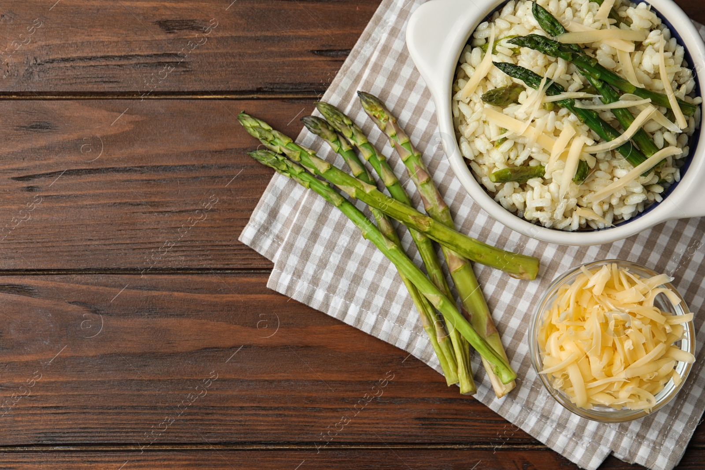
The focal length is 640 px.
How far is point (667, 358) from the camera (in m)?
0.354
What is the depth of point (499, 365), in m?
0.381
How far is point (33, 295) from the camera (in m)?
0.416
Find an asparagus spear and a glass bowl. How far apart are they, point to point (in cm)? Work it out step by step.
Asparagus spear: pixel (444, 218), depth ≈ 38.7 cm
Glass bowl: pixel (658, 303), depth ≈ 37.2 cm
Offset across the image ≈ 13.2 cm
Depth offset = 38.7 - 37.2 = 1.5 cm
Total distance = √(offset across the image² + depth offset²) = √(13.2² + 1.5²) = 13.3 cm
